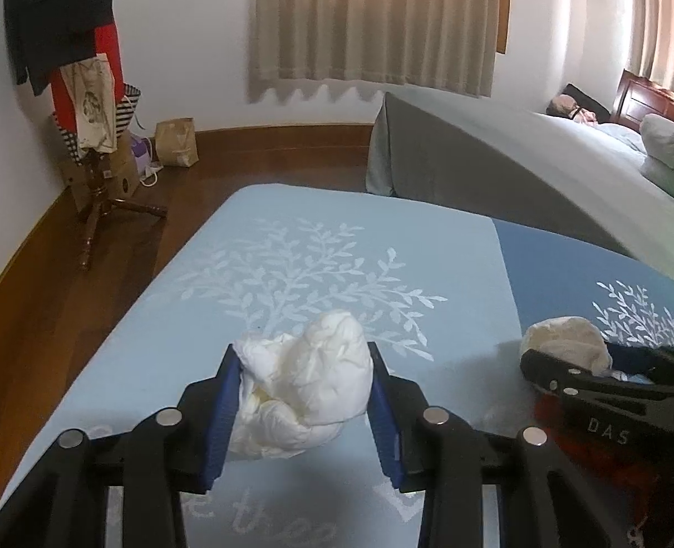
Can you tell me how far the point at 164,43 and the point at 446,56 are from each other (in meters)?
1.63

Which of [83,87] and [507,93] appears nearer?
[83,87]

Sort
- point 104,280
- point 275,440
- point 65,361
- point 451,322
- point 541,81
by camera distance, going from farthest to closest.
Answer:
point 541,81
point 104,280
point 65,361
point 451,322
point 275,440

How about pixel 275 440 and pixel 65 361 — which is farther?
pixel 65 361

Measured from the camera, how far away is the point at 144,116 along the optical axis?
59.98 inches

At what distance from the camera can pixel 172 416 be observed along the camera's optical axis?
70 mm

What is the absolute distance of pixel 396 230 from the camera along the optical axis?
309mm

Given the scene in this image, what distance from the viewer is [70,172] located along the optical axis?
107.0 centimetres

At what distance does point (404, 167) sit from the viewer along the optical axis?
53.92 inches

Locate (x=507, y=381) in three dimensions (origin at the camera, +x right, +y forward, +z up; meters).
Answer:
(0.108, 0.188, -0.067)

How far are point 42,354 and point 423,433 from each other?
3.504 ft

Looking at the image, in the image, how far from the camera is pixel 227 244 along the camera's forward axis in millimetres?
273

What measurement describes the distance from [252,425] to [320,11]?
1.89m

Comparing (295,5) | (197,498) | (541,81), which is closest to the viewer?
(197,498)

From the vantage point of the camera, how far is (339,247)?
0.28m

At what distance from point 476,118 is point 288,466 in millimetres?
1182

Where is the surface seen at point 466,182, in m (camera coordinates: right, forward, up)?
(0.419, 1.013, 0.286)

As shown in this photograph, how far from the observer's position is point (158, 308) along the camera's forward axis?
20.9cm

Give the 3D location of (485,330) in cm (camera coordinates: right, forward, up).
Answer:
(10.4, 22.1, -4.0)

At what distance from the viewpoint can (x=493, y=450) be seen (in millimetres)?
69

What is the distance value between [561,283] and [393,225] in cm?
17.3

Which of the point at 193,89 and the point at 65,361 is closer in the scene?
the point at 65,361

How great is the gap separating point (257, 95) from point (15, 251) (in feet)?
4.76
